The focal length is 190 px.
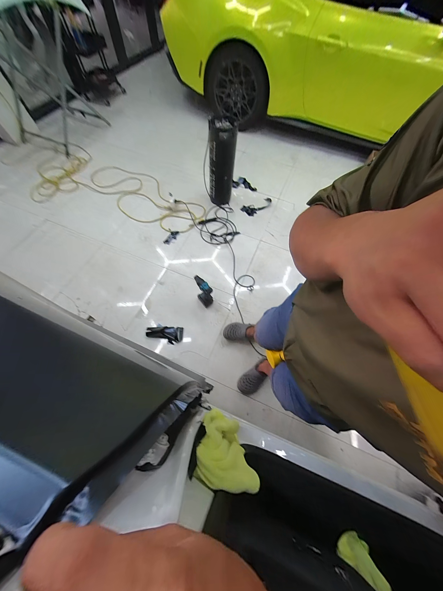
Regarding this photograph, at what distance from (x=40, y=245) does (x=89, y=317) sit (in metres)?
0.926

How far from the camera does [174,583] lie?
73mm

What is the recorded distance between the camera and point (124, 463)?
0.476ft

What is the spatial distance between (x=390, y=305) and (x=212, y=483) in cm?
40.0

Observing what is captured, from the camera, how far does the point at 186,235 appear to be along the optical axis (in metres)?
1.735

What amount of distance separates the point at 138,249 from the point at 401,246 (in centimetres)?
181.8

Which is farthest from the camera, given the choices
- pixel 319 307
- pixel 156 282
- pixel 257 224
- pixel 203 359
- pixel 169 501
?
pixel 257 224

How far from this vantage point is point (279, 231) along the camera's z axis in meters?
1.759

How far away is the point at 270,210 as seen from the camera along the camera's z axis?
189.1cm

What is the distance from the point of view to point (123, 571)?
0.239ft

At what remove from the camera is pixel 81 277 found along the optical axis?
1507mm

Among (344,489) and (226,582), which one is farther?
(344,489)

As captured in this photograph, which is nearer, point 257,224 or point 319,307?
point 319,307

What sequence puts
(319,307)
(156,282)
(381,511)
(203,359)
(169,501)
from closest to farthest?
(169,501), (319,307), (381,511), (203,359), (156,282)

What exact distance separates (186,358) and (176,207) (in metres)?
1.455

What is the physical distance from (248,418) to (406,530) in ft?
2.203

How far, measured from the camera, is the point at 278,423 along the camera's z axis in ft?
3.654

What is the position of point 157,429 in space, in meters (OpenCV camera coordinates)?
(-0.060, 0.127, 0.177)

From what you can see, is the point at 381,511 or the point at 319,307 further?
the point at 381,511

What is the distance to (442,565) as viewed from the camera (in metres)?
0.554

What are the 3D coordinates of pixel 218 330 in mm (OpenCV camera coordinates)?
(-19, 255, 1354)

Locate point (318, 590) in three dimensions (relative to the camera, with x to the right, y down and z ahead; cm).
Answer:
(22.3, 67.4, 43.0)

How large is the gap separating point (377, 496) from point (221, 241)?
1.671 metres
